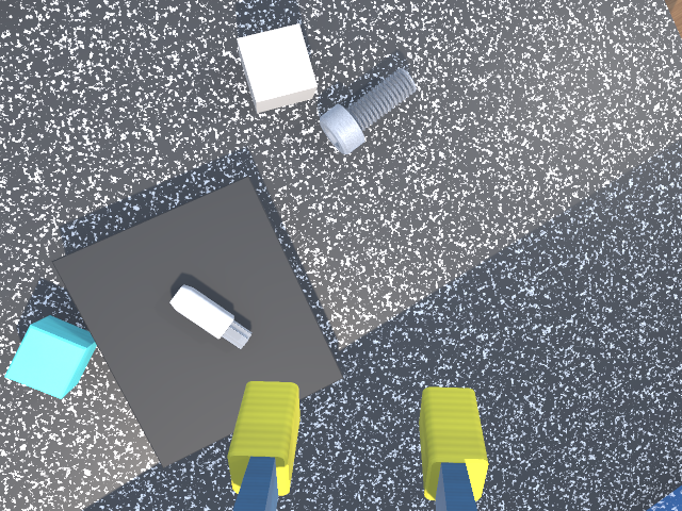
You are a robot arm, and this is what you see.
Estimate the distance that separates the block at pixel column 277, row 67 and the spot at column 366, row 444.
(A) 27 cm
(B) 53 cm
(C) 14 cm
(D) 7 cm
A
what's the real distance the bolt at pixel column 366, row 111 to the cube at pixel column 52, row 357
(A) 9 cm
(B) 15 cm
(C) 41 cm
(D) 25 cm
D
Estimate, in the real 3D scene, the distance from the box at pixel column 174, row 350 to the spot at column 505, row 430.
(A) 38 cm
(B) 25 cm
(C) 87 cm
(D) 58 cm
B
Estimate how far from the lens the block at pixel column 277, row 67 is.
(A) 24 cm
(B) 36 cm
B
